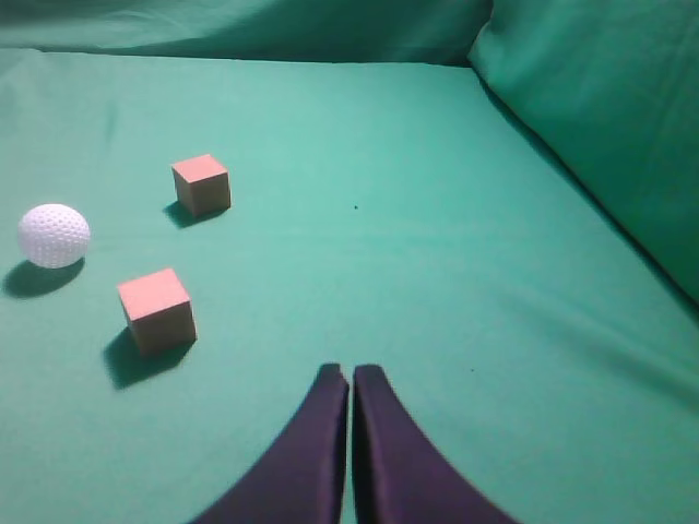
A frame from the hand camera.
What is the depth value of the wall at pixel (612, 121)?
The camera is separated from the wall at pixel (612, 121) by 16.3 inches.
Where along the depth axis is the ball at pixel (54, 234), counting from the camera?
The distance from the camera to the ball at pixel (54, 234) comes out to 12.4 inches.
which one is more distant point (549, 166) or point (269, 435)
Between point (549, 166) and point (269, 435), the greater distance from the camera belongs to point (549, 166).
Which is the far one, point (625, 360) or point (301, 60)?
When point (625, 360) and point (301, 60) are compared by camera distance, the farther is point (301, 60).
